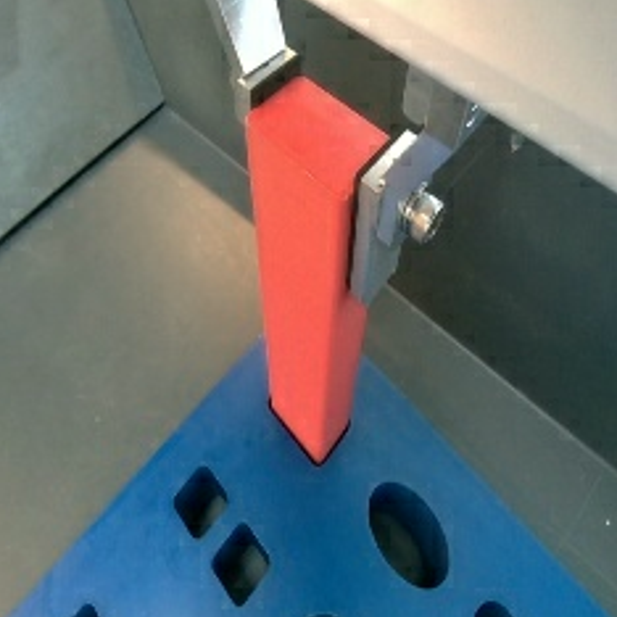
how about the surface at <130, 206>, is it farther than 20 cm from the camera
Yes
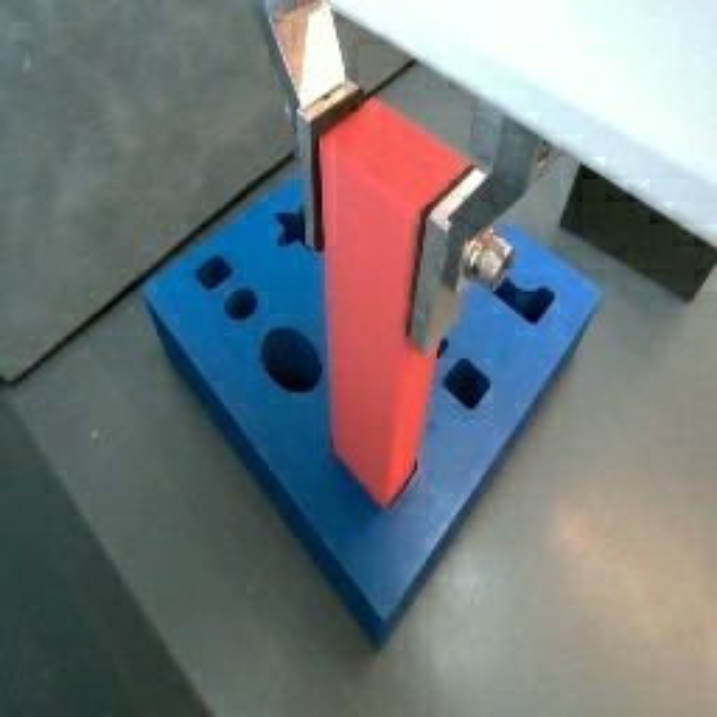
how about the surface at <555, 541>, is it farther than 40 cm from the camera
No
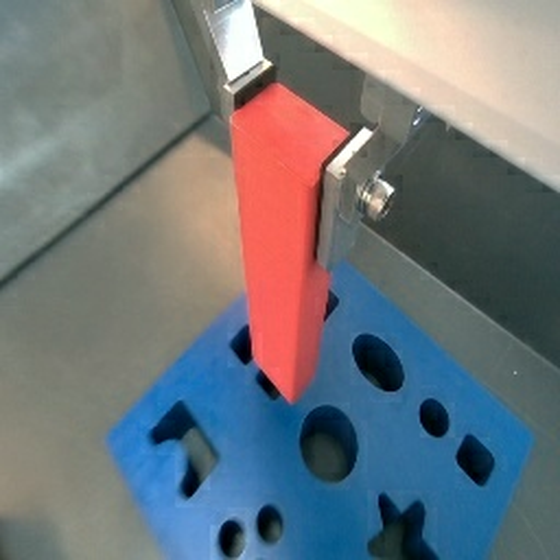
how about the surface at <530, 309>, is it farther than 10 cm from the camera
Yes
